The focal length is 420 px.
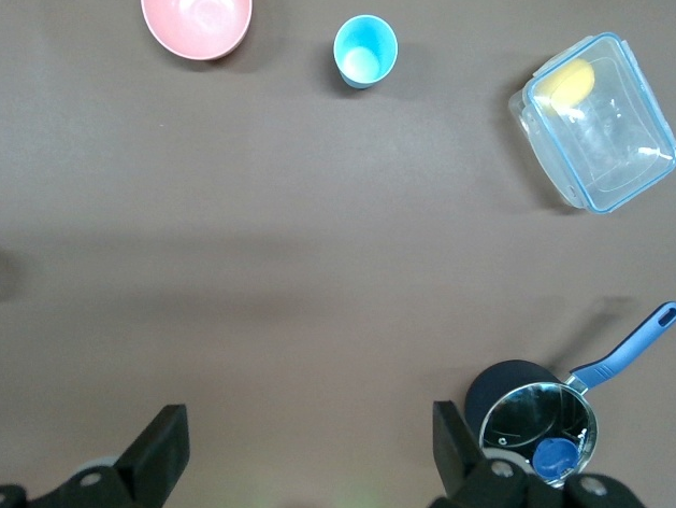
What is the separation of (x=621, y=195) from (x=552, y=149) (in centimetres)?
11.2

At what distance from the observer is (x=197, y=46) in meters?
0.55

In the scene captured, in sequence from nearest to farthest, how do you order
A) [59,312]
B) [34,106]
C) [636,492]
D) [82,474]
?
[82,474] → [34,106] → [59,312] → [636,492]

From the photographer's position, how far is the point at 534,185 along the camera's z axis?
0.61m

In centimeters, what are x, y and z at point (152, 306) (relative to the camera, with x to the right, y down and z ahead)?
(-28.0, 7.9, 62.6)

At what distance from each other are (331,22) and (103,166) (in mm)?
377

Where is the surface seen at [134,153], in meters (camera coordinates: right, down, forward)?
(-0.288, -0.142, 0.588)

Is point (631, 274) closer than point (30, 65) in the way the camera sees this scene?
No

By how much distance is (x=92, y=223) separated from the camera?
60.3cm

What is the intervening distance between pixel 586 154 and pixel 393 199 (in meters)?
0.26

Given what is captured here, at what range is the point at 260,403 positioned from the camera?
2.152 feet

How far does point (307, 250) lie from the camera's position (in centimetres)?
61.6

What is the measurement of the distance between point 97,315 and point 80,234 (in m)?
0.12

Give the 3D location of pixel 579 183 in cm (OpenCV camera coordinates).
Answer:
(30.9, -9.0, 52.6)

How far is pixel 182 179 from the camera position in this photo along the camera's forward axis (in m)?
0.59

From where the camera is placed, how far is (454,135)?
0.59 metres

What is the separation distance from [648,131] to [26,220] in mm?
867

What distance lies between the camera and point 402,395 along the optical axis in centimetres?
65.9

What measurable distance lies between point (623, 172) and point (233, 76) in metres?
0.54

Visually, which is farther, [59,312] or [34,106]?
[59,312]

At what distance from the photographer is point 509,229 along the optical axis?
61.7cm

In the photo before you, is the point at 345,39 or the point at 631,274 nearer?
the point at 345,39

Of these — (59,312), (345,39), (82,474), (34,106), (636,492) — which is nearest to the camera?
(82,474)
